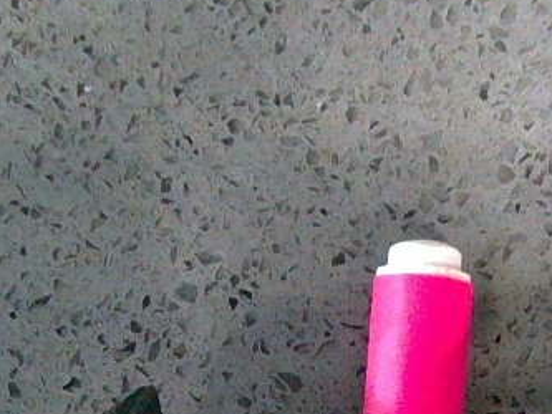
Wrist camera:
What's the depth to the point at (513, 255)? Measure in centimeters. Use a full sentence.
Along the camera's viewing axis, the point at (513, 255) is 10.4 centimeters out.
How much distance separates the camera from the point at (473, 115)? Measure in centimeters. Use a full sentence.
The distance between the lens and the point at (473, 115) is 11.1 centimeters.
Camera-to-point at (219, 146) range? Measure in centimeters. Use a full sentence.
The distance between the lens and the point at (219, 146) is 12.0 centimeters.
Find the depth of the point at (271, 42). Measure in centimeters. Use a full sentence.
From the lens, the point at (271, 42) is about 12.2 centimeters away.
Looking at this photo, what's the depth of the point at (300, 244)? Measure in centimeters. Use a full sentence.
From the viewpoint of this photo, the point at (300, 244) is 11.3 centimeters away.
